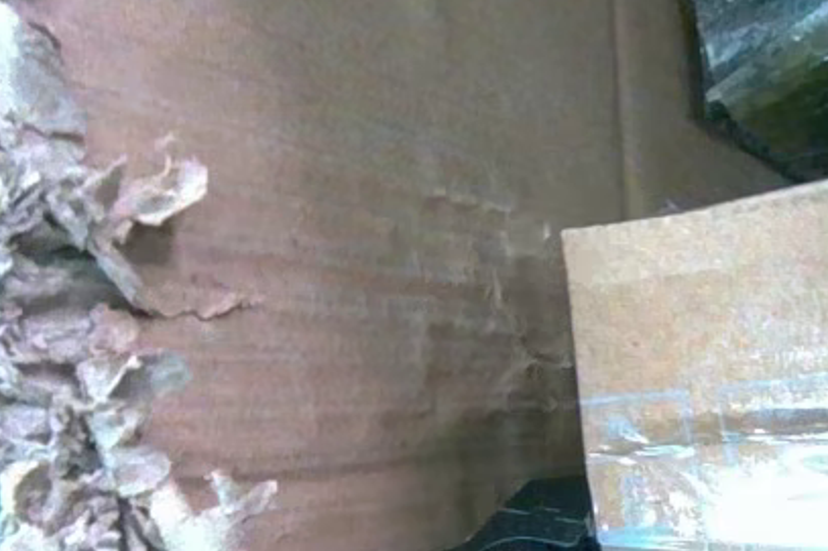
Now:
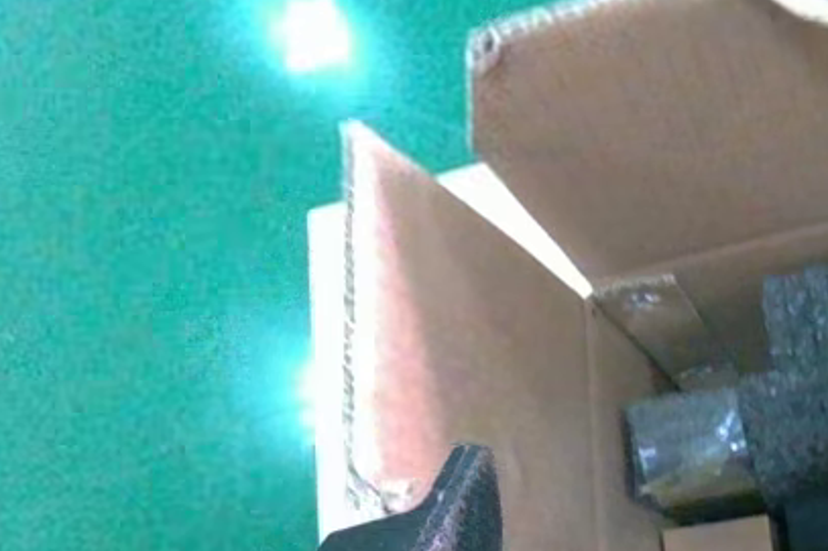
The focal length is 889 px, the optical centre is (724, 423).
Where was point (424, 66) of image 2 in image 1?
out of view
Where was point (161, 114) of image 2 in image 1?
out of view
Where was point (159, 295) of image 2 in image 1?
out of view
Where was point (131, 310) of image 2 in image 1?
out of view
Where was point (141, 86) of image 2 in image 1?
out of view
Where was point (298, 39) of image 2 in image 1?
out of view
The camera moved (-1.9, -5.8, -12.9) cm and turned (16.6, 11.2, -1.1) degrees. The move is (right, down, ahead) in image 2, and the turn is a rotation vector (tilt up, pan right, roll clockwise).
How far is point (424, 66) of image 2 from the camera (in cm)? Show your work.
Match in image 1: out of view, so can't triangulate
Depth by eye: about 44.4 cm
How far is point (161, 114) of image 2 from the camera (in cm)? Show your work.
Match in image 1: out of view, so can't triangulate
Depth by eye: about 47.3 cm
